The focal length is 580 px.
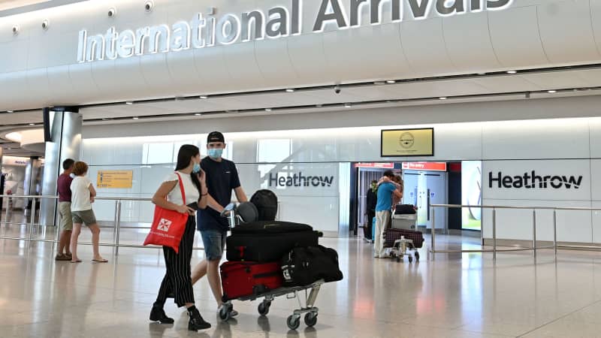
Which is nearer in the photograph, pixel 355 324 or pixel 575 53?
pixel 355 324

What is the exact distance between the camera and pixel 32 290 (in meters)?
5.82

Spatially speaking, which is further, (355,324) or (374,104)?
(374,104)

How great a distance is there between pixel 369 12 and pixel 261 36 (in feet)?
7.50

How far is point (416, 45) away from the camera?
10.1m

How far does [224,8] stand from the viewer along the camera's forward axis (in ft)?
39.4

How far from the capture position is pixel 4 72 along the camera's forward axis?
601 inches

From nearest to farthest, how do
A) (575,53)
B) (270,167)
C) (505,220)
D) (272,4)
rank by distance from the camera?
(575,53) → (272,4) → (505,220) → (270,167)

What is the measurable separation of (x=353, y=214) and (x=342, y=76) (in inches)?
292

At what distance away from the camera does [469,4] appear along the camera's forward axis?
9539 millimetres

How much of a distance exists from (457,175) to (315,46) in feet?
38.1

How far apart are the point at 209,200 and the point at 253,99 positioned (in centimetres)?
1004

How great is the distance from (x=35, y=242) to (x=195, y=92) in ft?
15.4

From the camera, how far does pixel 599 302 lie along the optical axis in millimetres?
5836

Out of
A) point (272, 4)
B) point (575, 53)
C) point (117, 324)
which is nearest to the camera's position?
point (117, 324)

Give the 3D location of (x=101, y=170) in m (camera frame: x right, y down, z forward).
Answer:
(-7.34, 0.07, 21.23)

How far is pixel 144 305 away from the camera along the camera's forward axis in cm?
520

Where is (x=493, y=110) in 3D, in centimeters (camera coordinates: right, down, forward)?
(489, -148, 1459)

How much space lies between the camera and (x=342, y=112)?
16.6 metres

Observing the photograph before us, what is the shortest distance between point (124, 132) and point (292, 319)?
58.1ft

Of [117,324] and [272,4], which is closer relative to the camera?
[117,324]

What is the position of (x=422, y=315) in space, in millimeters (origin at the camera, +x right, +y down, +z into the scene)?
(1037, 1247, 4883)

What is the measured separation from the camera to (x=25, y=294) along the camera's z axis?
553cm
